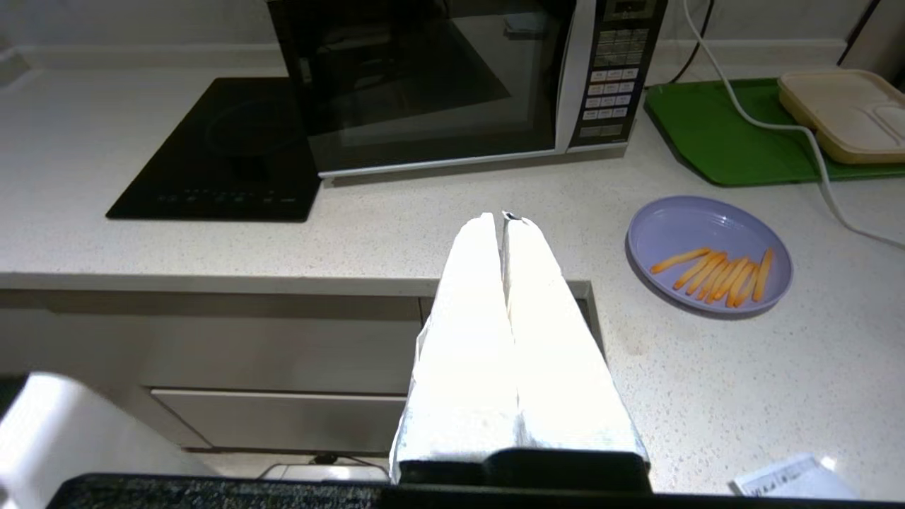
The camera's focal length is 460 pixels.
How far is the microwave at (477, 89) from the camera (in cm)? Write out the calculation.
Physical span ≈ 47.5 cm
Opposite edges: (293, 89), (641, 89)
Span in pixels = 641 - 293 = 348 px
Depth = focal length * physical span / span in pixels = 460 * 47.5 / 348 = 62.8 cm
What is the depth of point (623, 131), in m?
0.698
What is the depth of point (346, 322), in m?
0.703
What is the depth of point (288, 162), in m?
0.740
